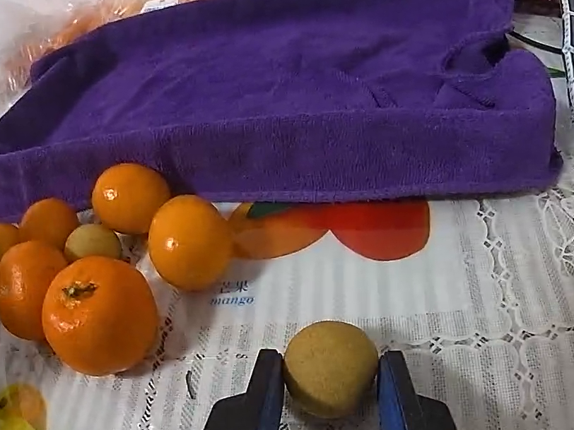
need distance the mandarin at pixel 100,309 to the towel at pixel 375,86 17.6 centimeters
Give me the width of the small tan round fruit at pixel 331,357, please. 2.4 centimeters
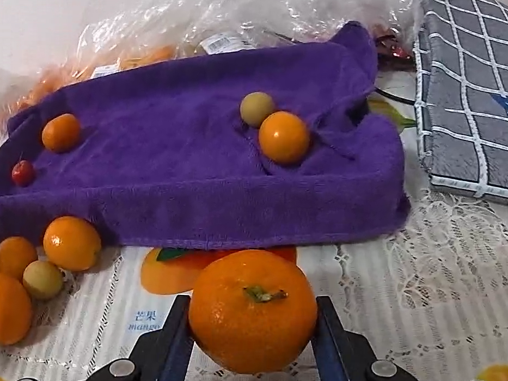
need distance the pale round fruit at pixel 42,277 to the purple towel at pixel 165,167 11.5 centimeters
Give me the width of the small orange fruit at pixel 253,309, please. 4.0 centimeters
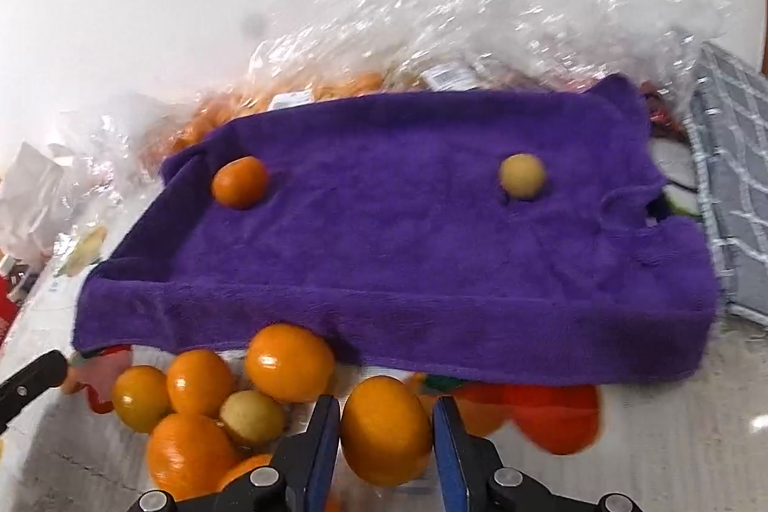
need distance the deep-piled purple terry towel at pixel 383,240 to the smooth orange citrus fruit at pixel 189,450 14.2 centimeters
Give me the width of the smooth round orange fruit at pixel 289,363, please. 3.5 centimeters
